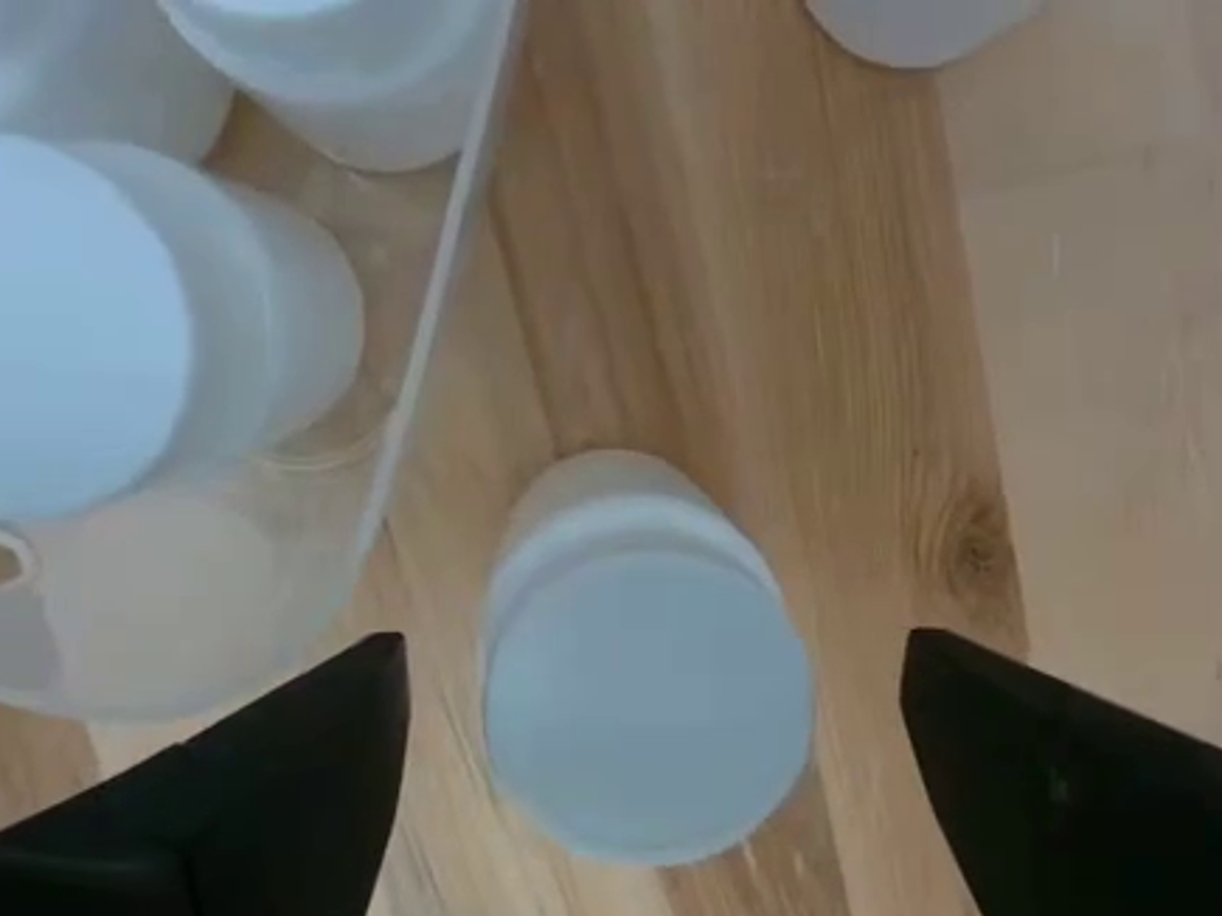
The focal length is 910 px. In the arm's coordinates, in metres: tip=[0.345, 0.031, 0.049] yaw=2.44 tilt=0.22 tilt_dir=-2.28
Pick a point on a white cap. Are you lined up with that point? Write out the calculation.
White cap: at (647, 712)
Going straight down, the gripper lands at: (666, 674)
Offset right in the picture ≈ -0.004 m
Offset up in the picture ≈ 0.000 m
Picture right, in the arm's axes = (cos(yaw), sin(yaw)) = (cos(2.44), sin(2.44)) = (-0.764, 0.645)
Picture up, in the arm's axes = (-sin(yaw), cos(yaw)) = (-0.645, -0.764)
Move = offset right × picture right + offset up × picture up = -0.004 × (-0.764, 0.645) + 0.000 × (-0.645, -0.764) = (0.003, -0.003) m
New position = tip + move = (0.345, 0.031) + (0.003, -0.003) = (0.348, 0.028) m
Distance to move = √(0.003² + (-0.003)²) = 0.004 m
Lined up (within 0.02 m)? 0.004 < 0.02, so yes
